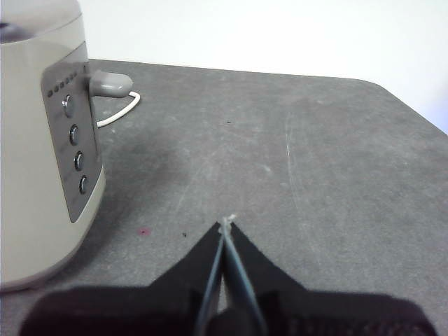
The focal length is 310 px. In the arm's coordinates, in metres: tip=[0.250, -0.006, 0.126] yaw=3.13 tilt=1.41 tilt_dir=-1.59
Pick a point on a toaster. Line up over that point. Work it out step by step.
Toaster: at (53, 181)
Going straight down, the gripper lands: below the picture
Gap right in the picture: about -0.109 m
Gap up in the picture: about 0.066 m
Picture right, in the arm's axes = (cos(yaw), sin(yaw)) = (cos(3.13), sin(3.13)) = (-1.000, 0.012)
Picture up, in the arm's axes = (-sin(yaw), cos(yaw)) = (-0.012, -1.000)
Move = gap right * picture right + gap up * picture up = -0.109 * (-1.000, 0.012) + 0.066 * (-0.012, -1.000) = (0.108, -0.067) m
Goal = tip + move = (0.250, -0.006) + (0.108, -0.067) = (0.358, -0.073) m
Distance to move = sqrt(0.108^2 + (-0.067)^2) = 0.127 m
Already lined up (within 0.02 m)? 0.127 >= 0.02, so no
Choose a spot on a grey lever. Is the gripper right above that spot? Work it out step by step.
Grey lever: at (106, 84)
Going straight down, the gripper lands: below the picture
Gap right in the picture: about -0.095 m
Gap up in the picture: about 0.136 m
Picture right, in the arm's axes = (cos(yaw), sin(yaw)) = (cos(3.13), sin(3.13)) = (-1.000, 0.012)
Picture up, in the arm's axes = (-sin(yaw), cos(yaw)) = (-0.012, -1.000)
Move = gap right * picture right + gap up * picture up = -0.095 * (-1.000, 0.012) + 0.136 * (-0.012, -1.000) = (0.093, -0.137) m
Goal = tip + move = (0.250, -0.006) + (0.093, -0.137) = (0.343, -0.143) m
Distance to move = sqrt(0.093^2 + (-0.137)^2) = 0.166 m
Lined up (within 0.02 m)? 0.166 >= 0.02, so no
